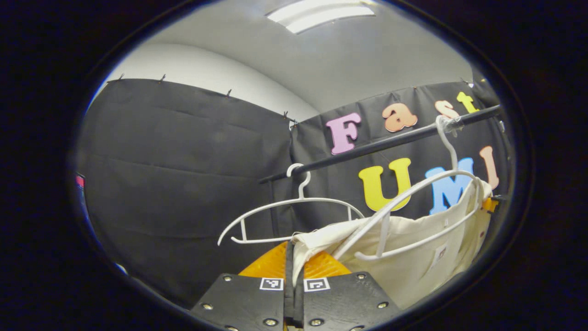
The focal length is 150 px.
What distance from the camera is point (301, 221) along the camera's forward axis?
39.71 inches

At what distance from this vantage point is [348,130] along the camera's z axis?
41.87 inches

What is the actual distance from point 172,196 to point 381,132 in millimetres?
1353

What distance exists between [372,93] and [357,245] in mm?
2997

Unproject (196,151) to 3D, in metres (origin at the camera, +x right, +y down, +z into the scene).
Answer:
(-0.581, -0.108, 0.747)

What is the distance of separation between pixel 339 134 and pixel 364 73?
1.806m

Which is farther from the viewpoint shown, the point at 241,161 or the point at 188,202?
the point at 241,161

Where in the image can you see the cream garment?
[413,271]

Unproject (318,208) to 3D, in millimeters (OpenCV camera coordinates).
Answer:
(173, 316, 958)

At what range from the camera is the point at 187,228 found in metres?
0.565

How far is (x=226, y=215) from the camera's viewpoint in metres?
0.753

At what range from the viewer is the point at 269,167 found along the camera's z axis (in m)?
1.118

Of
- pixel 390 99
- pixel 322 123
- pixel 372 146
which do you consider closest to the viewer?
pixel 372 146

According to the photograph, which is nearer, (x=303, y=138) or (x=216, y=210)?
(x=216, y=210)

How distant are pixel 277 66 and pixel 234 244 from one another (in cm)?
273.9

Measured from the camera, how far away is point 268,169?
1.101 metres

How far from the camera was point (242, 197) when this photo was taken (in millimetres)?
864

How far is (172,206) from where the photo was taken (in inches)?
21.52
